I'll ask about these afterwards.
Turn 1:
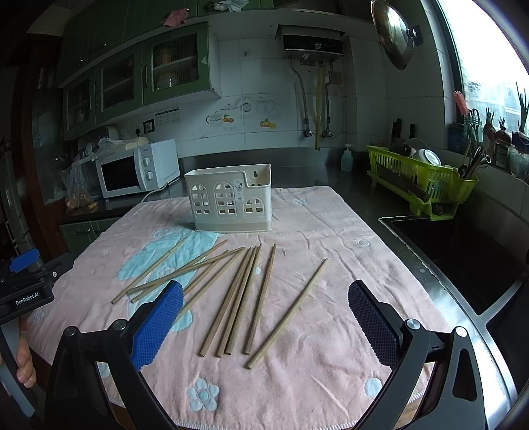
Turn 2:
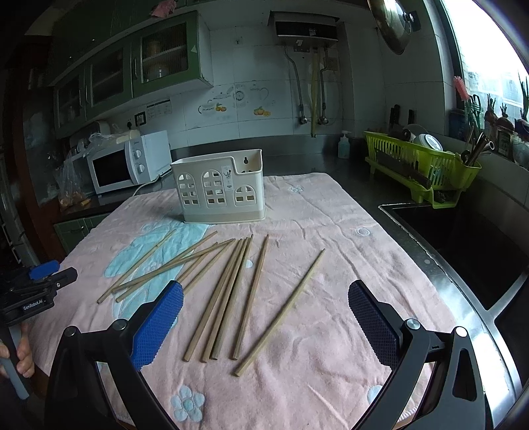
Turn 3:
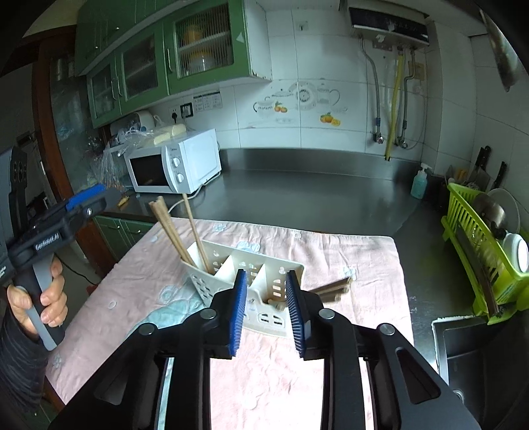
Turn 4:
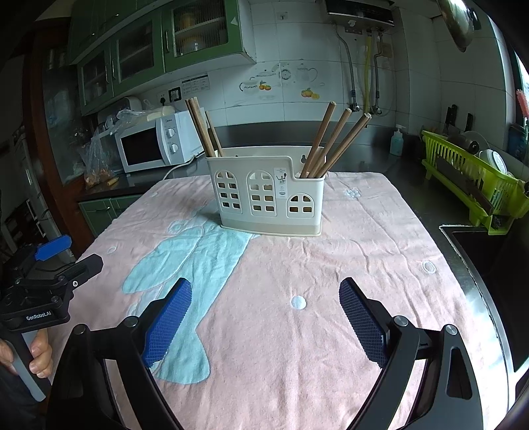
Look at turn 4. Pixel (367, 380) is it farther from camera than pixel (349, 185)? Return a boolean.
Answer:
false
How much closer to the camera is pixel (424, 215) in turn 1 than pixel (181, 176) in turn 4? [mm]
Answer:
197 mm
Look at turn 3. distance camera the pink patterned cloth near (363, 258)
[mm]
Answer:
~464 mm
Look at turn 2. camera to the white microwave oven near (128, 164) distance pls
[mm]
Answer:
~810 mm
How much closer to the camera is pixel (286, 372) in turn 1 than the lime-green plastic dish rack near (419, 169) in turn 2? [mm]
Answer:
280 mm
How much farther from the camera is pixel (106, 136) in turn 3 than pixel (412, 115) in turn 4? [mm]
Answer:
290 mm
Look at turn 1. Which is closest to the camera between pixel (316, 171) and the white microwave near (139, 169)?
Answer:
the white microwave near (139, 169)
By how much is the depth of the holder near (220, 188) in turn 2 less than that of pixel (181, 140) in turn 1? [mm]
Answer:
755 mm
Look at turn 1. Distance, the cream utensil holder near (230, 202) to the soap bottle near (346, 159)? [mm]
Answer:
~892 mm
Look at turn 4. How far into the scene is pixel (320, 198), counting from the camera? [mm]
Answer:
~313 mm
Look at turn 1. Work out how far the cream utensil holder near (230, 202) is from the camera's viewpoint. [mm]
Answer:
~443 mm
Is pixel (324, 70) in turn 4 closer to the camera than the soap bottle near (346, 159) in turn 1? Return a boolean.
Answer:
true
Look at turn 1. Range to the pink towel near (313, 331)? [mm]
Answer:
~229 mm
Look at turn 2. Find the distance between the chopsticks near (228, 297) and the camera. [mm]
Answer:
~260 mm
